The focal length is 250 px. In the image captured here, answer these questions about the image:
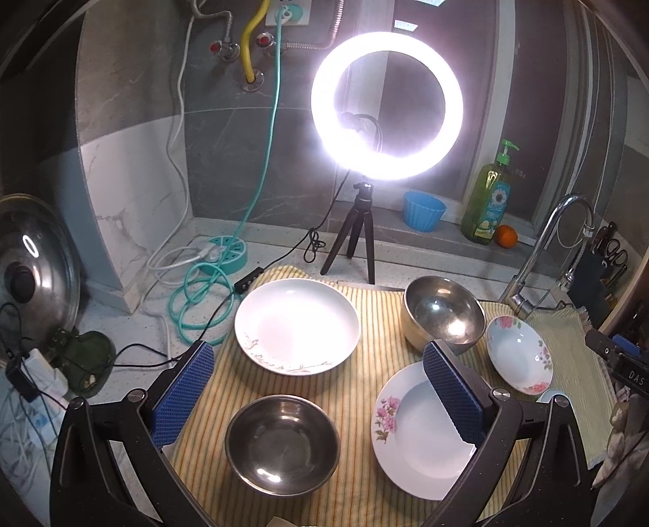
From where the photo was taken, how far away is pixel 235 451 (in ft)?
0.602

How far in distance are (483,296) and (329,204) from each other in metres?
0.444

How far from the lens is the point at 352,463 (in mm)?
220

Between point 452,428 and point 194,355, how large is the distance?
1.073 ft

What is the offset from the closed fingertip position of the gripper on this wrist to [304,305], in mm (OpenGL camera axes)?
(-25, -25, -272)

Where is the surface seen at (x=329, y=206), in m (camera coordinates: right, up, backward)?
(0.020, 0.137, -0.543)

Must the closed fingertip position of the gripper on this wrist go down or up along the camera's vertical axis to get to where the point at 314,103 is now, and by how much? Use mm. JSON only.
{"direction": "up", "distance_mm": 276}

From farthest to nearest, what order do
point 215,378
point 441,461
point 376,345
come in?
point 376,345 > point 215,378 > point 441,461

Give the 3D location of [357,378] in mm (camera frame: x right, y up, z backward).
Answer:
(51, -148, -312)

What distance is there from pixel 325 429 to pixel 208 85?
24.64 inches

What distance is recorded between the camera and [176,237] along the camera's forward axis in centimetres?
51.5

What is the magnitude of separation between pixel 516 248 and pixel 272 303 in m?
0.707

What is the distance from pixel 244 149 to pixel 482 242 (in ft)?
2.049

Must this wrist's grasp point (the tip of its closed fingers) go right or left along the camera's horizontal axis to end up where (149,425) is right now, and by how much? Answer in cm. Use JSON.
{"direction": "left", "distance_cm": 5.4}

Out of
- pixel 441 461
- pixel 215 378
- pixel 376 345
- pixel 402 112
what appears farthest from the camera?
pixel 402 112

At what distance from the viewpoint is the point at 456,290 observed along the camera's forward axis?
381 mm

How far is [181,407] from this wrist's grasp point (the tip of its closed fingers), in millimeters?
80

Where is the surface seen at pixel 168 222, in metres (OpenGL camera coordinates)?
(-0.342, 0.105, -0.484)

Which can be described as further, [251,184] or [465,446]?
[251,184]

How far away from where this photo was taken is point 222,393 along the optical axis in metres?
0.273

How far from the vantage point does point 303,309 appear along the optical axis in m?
0.399

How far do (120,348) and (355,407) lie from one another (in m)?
0.394

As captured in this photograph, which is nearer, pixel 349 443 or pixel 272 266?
pixel 349 443

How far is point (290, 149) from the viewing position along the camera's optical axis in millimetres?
472

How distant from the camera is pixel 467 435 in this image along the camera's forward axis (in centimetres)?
5.9

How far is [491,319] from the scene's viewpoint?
0.421 m
